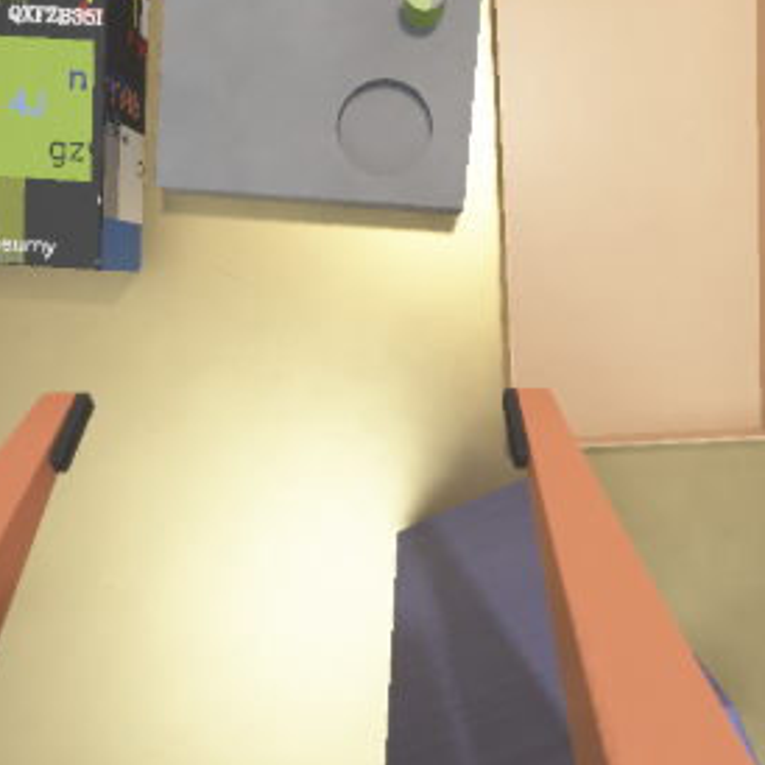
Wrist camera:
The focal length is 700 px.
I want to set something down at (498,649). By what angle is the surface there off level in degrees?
90
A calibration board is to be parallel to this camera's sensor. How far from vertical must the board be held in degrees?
82
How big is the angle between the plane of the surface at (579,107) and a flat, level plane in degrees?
0
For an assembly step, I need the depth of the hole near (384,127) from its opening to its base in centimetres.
0.8
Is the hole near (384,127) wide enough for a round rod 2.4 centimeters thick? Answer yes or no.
yes
